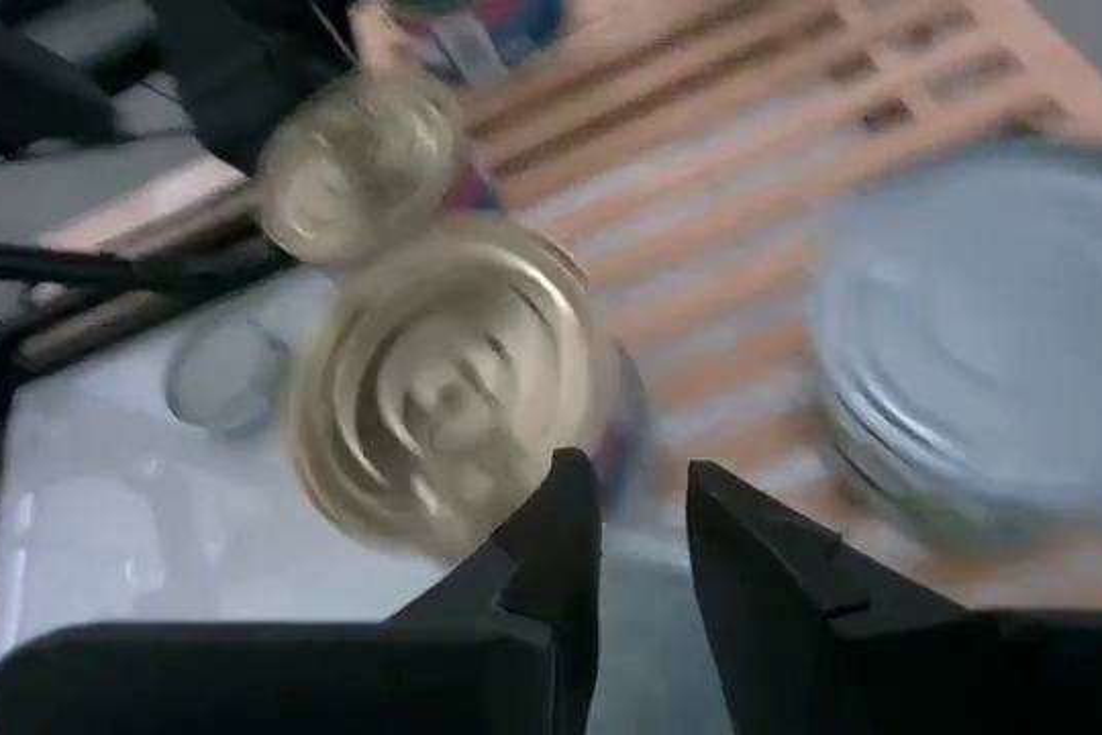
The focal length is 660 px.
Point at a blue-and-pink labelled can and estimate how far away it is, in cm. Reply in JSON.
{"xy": [476, 37], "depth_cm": 27.9}
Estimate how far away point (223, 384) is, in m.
0.47
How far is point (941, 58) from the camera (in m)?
0.25
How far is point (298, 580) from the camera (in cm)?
43.0
